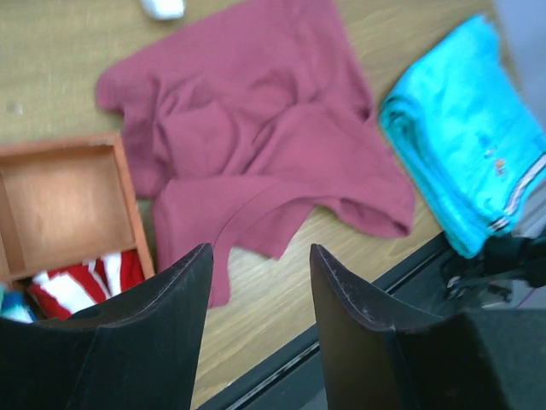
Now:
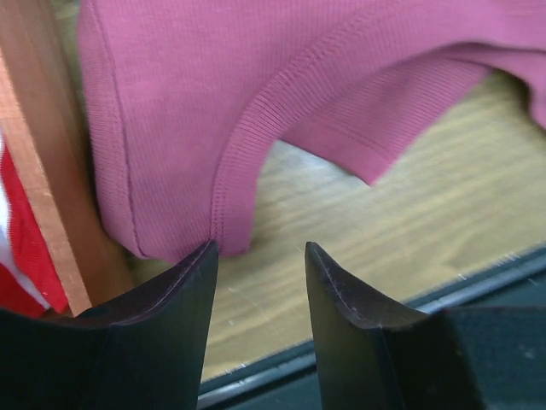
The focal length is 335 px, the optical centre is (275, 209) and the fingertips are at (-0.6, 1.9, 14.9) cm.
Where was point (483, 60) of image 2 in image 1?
[309, 202]
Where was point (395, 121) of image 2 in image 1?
[282, 230]
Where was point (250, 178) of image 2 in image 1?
[225, 262]
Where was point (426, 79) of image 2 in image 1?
[290, 211]
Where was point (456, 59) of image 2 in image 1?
[299, 202]
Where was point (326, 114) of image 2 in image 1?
[252, 230]
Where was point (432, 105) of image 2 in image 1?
[296, 221]
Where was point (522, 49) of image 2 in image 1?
[322, 196]
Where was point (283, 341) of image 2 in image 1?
[251, 362]
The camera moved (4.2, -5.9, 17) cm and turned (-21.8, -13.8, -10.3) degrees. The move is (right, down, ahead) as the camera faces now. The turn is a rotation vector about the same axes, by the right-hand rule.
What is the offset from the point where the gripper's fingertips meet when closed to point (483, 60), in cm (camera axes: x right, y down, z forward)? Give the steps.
Match in image 1: (309, 202)
Lens distortion: small
With the camera's turn undone = (309, 202) rotated by (21.8, 13.8, 10.3) degrees = (415, 78)
Disparity in x = 415 - 483 = -68 px
Pixels from centre = 415 - 275 = 140 px
Depth = (focal length × move right - pixels from centre × move ahead) / disparity = (335 × 4.2 - 140 × 17) / (-68) = (1407 - 2380) / (-68) = -973 / (-68) = 14.3 cm
Right of the camera = (x - centre x) × depth / focal length = (483 - 275) × 14.3 / 335 = 8.9 cm
Down from the camera = (y - centre y) × depth / focal length = (60 - 209) × 14.3 / 335 = -6.4 cm
Offset = (right, down, depth) - fingertips = (8.9, -6.4, 14.3) - (-0.6, 1.9, 14.9) = (9.5, -8.3, -0.6) cm
Between the fingers? no
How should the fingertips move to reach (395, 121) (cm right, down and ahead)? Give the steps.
Match in image 1: (282, 230)
Lens distortion: small
With the camera's turn undone = (282, 230) rotated by (21.8, 13.8, 10.3) degrees = (376, 106)
Disparity in x = 376 - 395 = -19 px
Pixels from centre = 376 - 275 = 101 px
Depth = (focal length × move right - pixels from centre × move ahead) / disparity = (335 × 4.2 - 101 × 17) / (-19) = (1407 - 1717) / (-19) = -310 / (-19) = 16.3 cm
Right of the camera = (x - centre x) × depth / focal length = (395 - 275) × 16.3 / 335 = 5.8 cm
Down from the camera = (y - centre y) × depth / focal length = (121 - 209) × 16.3 / 335 = -4.3 cm
Offset = (right, down, depth) - fingertips = (5.8, -4.3, 16.3) - (-0.6, 1.9, 14.9) = (6.4, -6.2, 1.4) cm
Between the fingers? no
